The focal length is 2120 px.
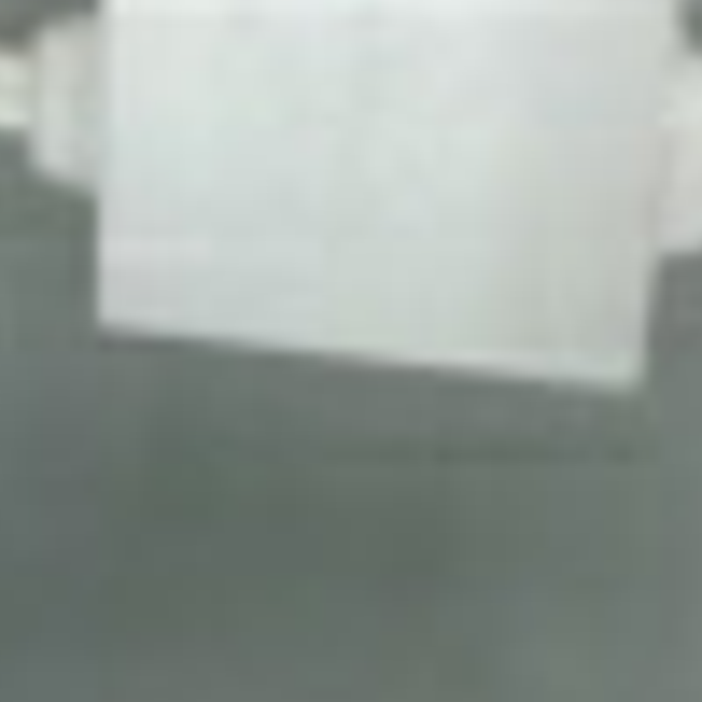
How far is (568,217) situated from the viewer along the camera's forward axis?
16.4 cm

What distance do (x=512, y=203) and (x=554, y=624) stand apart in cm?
5.4

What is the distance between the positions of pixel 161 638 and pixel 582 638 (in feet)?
0.133

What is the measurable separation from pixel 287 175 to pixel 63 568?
2.12 inches

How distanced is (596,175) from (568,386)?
3.8 centimetres

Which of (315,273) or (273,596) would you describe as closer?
(315,273)

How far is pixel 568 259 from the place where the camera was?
165mm

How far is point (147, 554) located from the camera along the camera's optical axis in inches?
7.86

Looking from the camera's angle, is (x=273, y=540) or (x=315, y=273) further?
(x=273, y=540)

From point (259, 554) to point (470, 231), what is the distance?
48 mm

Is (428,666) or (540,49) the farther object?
(428,666)

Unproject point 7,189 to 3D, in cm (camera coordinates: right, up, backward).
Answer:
(-3.1, 1.4, -19.1)

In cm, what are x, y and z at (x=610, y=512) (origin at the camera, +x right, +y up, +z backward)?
(2.4, -1.5, -20.0)

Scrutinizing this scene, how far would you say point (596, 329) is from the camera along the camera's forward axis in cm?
16.6

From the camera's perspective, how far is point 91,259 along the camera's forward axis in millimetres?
193

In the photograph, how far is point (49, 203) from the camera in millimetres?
192

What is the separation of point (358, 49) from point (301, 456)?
0.048 metres

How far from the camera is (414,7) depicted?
162 mm

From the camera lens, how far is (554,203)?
164 mm

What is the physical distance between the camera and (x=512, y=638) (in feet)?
0.664

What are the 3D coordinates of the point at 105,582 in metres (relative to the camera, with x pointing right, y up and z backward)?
(-0.023, -0.022, -0.200)
